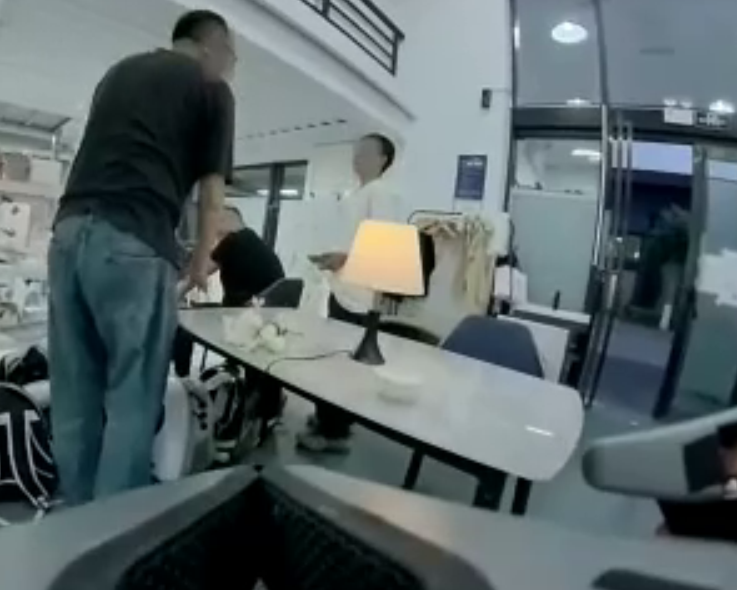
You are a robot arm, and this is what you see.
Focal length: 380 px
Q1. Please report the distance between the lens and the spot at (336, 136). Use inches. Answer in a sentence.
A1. The spot at (336, 136) appears at a camera distance of 180.4 inches.

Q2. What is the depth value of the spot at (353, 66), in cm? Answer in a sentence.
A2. Along the camera's viewing axis, the spot at (353, 66) is 305.4 centimeters out.

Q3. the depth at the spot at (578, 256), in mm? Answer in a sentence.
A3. Looking through the camera, the spot at (578, 256) is about 3570 millimeters away.

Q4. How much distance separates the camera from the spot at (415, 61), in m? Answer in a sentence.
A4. In camera coordinates, the spot at (415, 61) has a depth of 4.047 meters.

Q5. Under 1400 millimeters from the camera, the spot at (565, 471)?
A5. nope

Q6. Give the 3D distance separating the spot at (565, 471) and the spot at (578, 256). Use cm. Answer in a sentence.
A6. The 3D distance between the spot at (565, 471) and the spot at (578, 256) comes to 215.7 centimeters.

